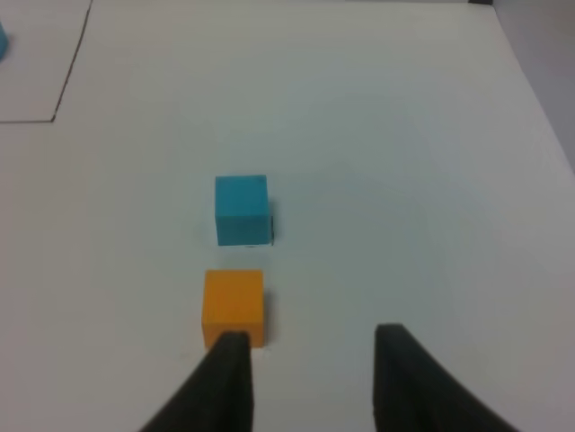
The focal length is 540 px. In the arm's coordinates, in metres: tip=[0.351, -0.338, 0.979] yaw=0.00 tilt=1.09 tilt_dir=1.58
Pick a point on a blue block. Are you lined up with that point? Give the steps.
Blue block: pixel (242, 209)
Going straight down, the gripper lands: below the image
Gap right in the image ≈ -0.041 m
Gap up in the image ≈ 0.212 m
Image right, in the arm's axes = (cos(yaw), sin(yaw)) = (cos(0.00), sin(0.00)) = (1.000, 0.000)
Image up, in the arm's axes = (-sin(yaw), cos(yaw)) = (0.000, 1.000)
Move = gap right × image right + gap up × image up = -0.041 × (1.000, 0.000) + 0.212 × (0.000, 1.000) = (-0.041, 0.212) m
Goal = tip + move = (0.351, -0.338) + (-0.041, 0.212) = (0.310, -0.126) m
Length of the move = √((-0.041)² + 0.212²) = 0.216 m
Lined up (within 0.02 m)? 0.216 ≥ 0.02, so no
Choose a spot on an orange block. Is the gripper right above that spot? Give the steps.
Orange block: pixel (234, 307)
Going straight down, the gripper lands: below the image
Gap right in the image ≈ -0.043 m
Gap up in the image ≈ 0.131 m
Image right, in the arm's axes = (cos(yaw), sin(yaw)) = (cos(0.00), sin(0.00)) = (1.000, 0.000)
Image up, in the arm's axes = (-sin(yaw), cos(yaw)) = (0.000, 1.000)
Move = gap right × image right + gap up × image up = -0.043 × (1.000, 0.000) + 0.131 × (0.000, 1.000) = (-0.043, 0.131) m
Goal = tip + move = (0.351, -0.338) + (-0.043, 0.131) = (0.308, -0.207) m
Length of the move = √((-0.043)² + 0.131²) = 0.138 m
Lined up (within 0.02 m)? 0.138 ≥ 0.02, so no
